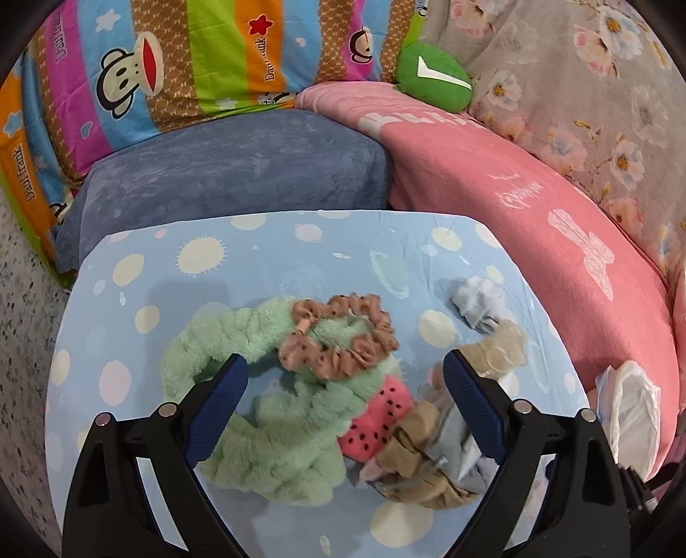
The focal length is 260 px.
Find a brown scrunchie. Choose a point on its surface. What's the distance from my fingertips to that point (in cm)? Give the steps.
Where the fingertips would meet: pixel (343, 347), depth: about 13.1 cm
Brown scrunchie: pixel (337, 363), depth: about 14.0 cm
Ahead = object depth - fingertip depth = 14.0 - 13.1 = 0.9 cm
Right of the fingertips: about -0.3 cm
Down from the fingertips: about 1.1 cm
Total distance = sqrt(ahead^2 + right^2 + down^2) = sqrt(0.9^2 + (-0.3)^2 + 1.1^2) = 1.5 cm
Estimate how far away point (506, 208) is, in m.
0.41
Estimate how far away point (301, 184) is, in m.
0.50
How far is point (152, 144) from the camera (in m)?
0.48
